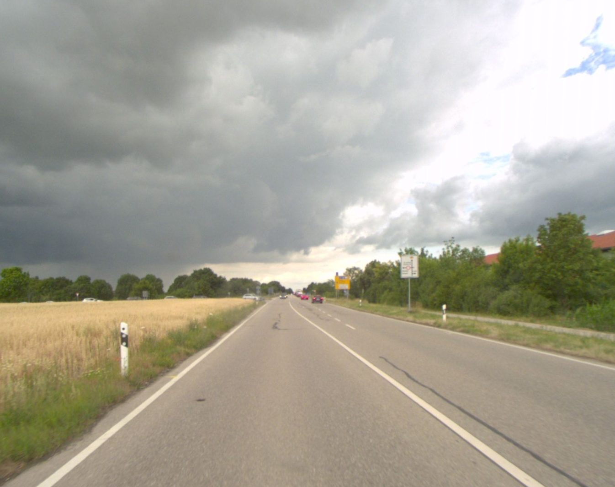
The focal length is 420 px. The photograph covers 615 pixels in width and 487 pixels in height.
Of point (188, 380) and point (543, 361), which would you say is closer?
point (188, 380)

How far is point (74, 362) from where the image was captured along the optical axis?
8152 mm

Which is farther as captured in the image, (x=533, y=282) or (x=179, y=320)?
(x=533, y=282)

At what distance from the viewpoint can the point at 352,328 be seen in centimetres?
1888

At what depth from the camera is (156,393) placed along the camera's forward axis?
22.4ft

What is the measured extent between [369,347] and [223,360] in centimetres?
446

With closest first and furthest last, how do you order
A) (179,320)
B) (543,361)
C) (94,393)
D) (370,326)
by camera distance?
(94,393), (543,361), (179,320), (370,326)

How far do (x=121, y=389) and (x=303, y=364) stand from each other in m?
4.16

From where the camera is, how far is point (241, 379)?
7.85 meters

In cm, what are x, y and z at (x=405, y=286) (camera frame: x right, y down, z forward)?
(1235, 565, 5418)

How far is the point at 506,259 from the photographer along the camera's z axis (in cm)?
3227

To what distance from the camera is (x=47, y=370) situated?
7011 mm

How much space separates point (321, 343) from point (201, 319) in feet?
26.2

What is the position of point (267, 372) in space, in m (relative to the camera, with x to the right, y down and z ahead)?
(-0.86, 2.74, 8.51)

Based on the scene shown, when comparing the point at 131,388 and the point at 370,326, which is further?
the point at 370,326

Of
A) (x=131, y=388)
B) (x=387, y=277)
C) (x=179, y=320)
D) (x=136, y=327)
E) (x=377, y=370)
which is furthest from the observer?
(x=387, y=277)

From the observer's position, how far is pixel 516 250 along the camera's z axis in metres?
32.1

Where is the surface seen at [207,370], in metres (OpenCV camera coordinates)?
(-2.26, 2.83, 8.91)

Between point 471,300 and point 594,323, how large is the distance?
14.3 metres

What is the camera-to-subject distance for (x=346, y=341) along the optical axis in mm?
13485

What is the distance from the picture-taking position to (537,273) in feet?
91.2

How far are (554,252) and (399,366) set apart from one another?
2264cm

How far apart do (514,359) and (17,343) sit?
36.3 feet
